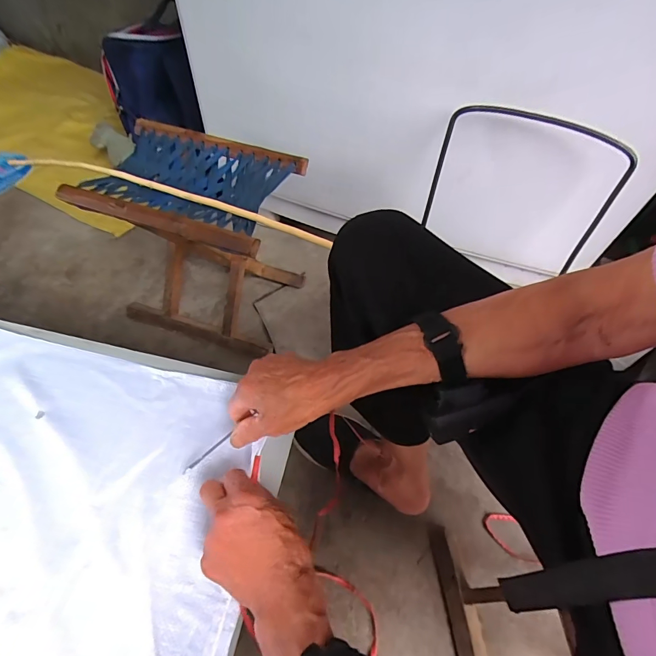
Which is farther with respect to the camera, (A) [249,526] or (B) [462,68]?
(B) [462,68]

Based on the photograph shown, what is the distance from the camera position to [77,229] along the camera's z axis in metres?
0.898

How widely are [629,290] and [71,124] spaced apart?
1.312 meters

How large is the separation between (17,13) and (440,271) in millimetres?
1593

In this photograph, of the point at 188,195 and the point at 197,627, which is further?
the point at 188,195

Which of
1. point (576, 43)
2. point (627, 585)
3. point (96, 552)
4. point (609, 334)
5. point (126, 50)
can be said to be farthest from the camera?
point (126, 50)

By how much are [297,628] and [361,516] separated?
38.4cm

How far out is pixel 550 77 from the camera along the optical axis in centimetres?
56.1

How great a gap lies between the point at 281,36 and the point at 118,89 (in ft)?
1.744

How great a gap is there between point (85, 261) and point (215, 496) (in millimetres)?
726

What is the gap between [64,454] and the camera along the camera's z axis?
0.406 m

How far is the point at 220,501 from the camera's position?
13.25 inches

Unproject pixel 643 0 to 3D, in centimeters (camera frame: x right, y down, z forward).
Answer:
(35.7, -37.0, 45.4)

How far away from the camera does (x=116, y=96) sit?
92.9cm

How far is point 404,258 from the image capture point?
0.398 meters

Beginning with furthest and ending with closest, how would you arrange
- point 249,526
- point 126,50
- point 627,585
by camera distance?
point 126,50 > point 249,526 > point 627,585

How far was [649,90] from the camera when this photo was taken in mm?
544

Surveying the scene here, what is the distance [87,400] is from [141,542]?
16.8 cm

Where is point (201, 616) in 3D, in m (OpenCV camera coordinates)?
(-0.109, 0.248, 0.345)

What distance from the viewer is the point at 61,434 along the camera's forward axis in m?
0.417

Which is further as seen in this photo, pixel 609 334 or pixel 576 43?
pixel 576 43

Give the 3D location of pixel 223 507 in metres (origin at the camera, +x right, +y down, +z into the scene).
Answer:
(-0.085, 0.147, 0.327)

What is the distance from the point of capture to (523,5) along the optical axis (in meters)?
0.458
